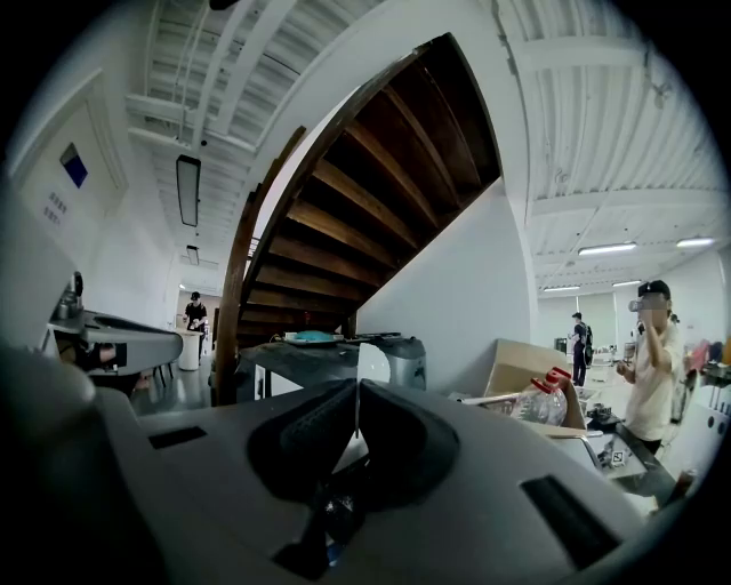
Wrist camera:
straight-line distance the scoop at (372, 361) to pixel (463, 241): 1.62 m
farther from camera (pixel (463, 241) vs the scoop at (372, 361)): pixel (463, 241)
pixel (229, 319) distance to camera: 1.16 m
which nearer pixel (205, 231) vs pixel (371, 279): pixel (371, 279)
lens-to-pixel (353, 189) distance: 0.95 m
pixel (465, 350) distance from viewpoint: 1.26 m
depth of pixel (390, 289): 1.79 m
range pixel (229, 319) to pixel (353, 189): 1.32 m
